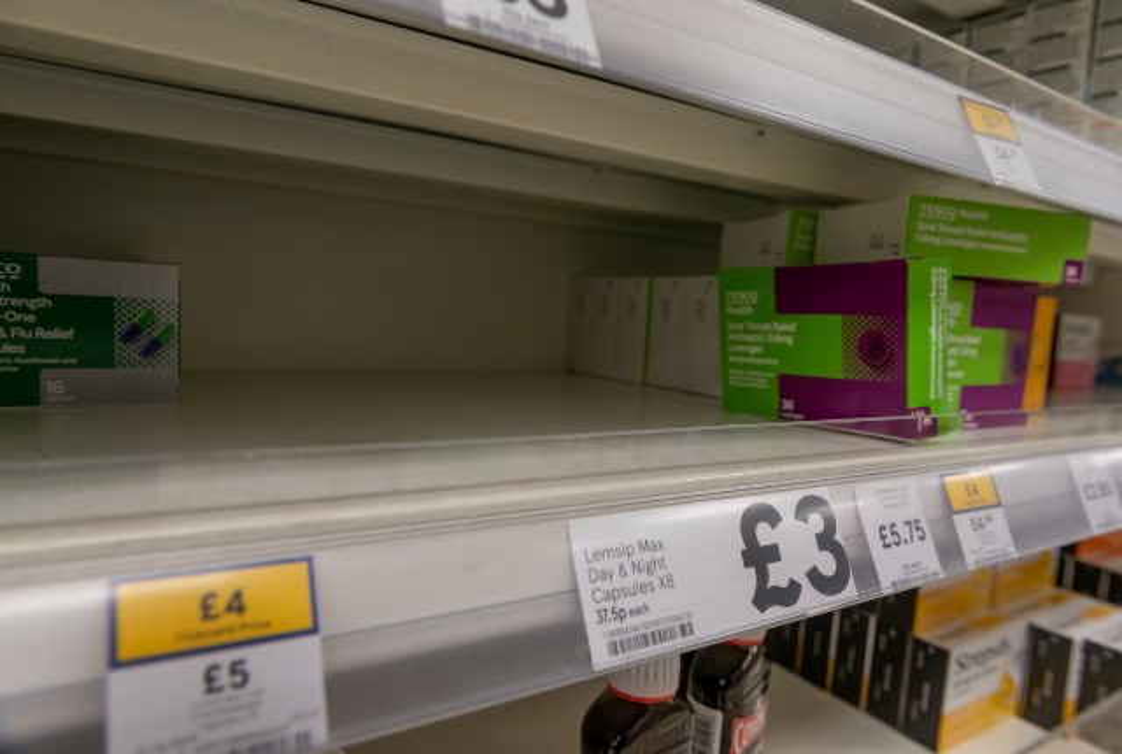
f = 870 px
How far off is the product box at (959, 237) from whoever took this picture? Answer: The camera is 19 inches from the product box at (959, 237).
How much further away from here is the surface at (1001, 381) than the £3 price tag at (703, 570)? Answer: Depth difference is 10 inches.
Give me the range from the camera to the bottle cap at (647, 681). Answer: I'd say 14 inches.
What distance is the surface at (610, 128) from the camera at? Answer: Depth: 16 inches.
If you stretched a string from the £3 price tag at (703, 570) straight to the product box at (959, 237), how long would it be? Answer: The distance is about 11 inches.
Which is farther out, the surface at (914, 384) or the surface at (319, 554)? Answer: Looks like the surface at (914, 384).
What is the true 3D distance from the bottle cap at (647, 681) to the surface at (914, 384)? Answer: Somewhere around 7 inches.
